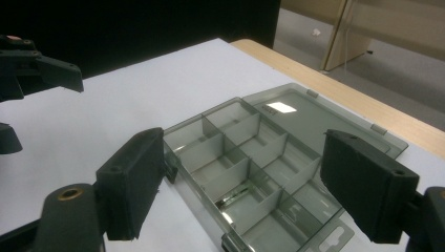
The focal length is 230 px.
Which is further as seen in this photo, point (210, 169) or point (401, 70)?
point (401, 70)

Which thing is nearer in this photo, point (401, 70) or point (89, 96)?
point (89, 96)

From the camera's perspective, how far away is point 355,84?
159.8 cm

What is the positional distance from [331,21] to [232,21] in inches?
48.17

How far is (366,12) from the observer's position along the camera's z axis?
1.381 m

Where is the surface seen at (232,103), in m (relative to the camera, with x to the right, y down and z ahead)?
(0.015, -0.033, 0.334)

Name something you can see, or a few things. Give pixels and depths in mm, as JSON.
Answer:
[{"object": "box", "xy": [247, 158], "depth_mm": 248}, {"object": "small shiny glint", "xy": [234, 198], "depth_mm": 259}]

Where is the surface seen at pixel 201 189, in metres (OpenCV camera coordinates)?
(-0.021, 0.062, 0.223)

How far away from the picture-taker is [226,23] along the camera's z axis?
2.286ft

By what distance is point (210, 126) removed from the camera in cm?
29.9

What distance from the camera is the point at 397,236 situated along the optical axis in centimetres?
6.9

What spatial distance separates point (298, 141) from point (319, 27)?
8.543 feet

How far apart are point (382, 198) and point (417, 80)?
6.840 feet

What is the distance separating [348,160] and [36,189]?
1.099 feet

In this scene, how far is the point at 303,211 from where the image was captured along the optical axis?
211mm

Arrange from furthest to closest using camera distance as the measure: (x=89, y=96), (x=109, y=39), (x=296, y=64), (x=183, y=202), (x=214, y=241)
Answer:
(x=296, y=64) → (x=109, y=39) → (x=89, y=96) → (x=183, y=202) → (x=214, y=241)

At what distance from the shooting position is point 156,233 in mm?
233

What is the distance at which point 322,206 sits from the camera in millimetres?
253
